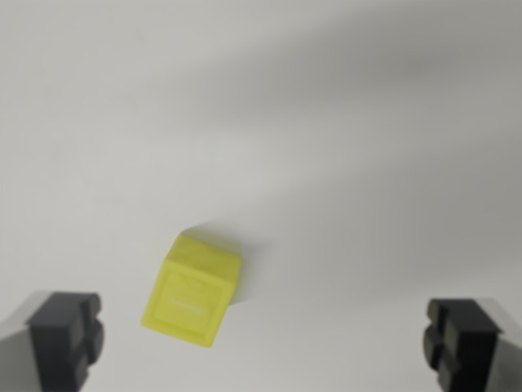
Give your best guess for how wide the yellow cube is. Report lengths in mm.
53 millimeters
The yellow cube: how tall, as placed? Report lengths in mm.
60 millimeters
